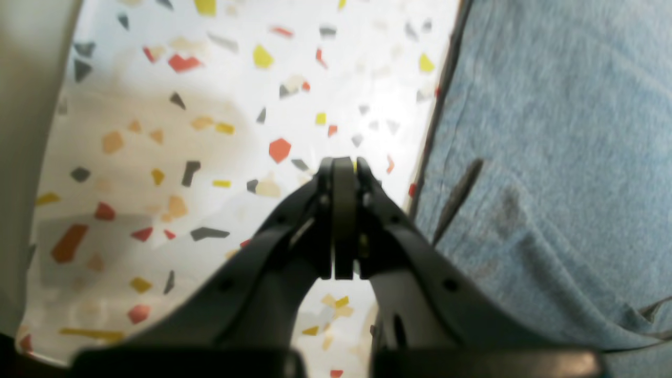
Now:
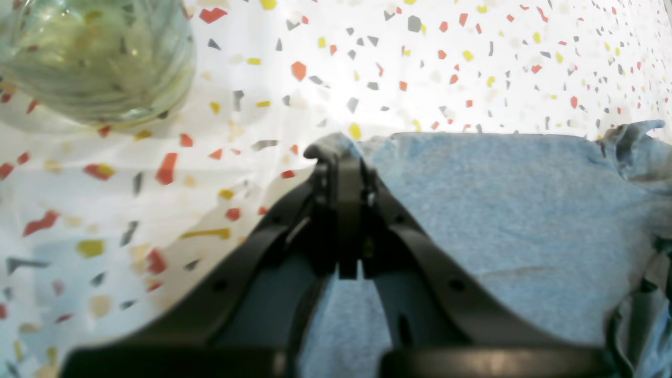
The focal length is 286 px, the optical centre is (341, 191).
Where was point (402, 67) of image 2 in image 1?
out of view
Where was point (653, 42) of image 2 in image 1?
out of view
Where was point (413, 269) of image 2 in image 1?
on the gripper
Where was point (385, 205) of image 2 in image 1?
on the gripper
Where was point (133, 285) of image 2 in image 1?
out of view
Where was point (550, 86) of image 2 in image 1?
out of view
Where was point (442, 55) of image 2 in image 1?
out of view
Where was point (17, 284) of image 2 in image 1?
out of view
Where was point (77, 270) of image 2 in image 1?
out of view
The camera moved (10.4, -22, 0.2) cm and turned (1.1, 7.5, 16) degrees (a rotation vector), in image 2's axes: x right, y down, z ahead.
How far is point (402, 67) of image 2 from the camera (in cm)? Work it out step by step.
Match in image 1: out of view, so can't triangulate
Depth ≈ 23.8 cm
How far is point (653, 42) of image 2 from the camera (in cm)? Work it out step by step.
Match in image 1: out of view, so can't triangulate
Depth ≈ 37.4 cm
